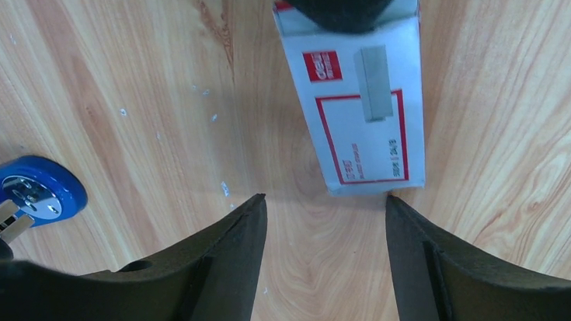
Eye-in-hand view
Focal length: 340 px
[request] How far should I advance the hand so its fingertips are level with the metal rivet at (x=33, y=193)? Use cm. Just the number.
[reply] 1.0
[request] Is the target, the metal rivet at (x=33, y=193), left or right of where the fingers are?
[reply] left
